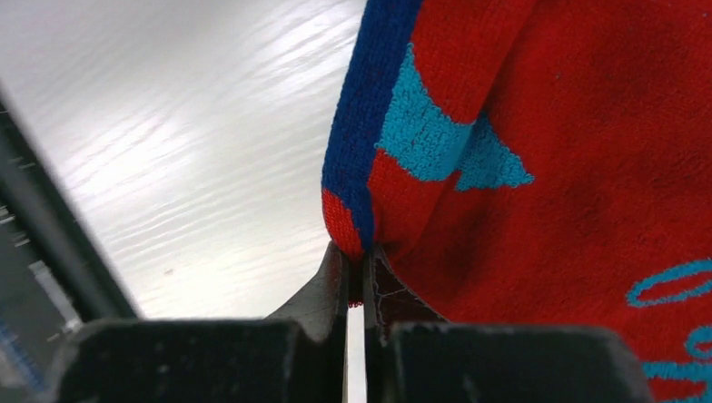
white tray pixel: not in this picture
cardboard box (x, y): not in this picture
towel position in the image: (568,148)
spatial distance the surface at (590,307) to the surface at (432,317) (millimetres): 87
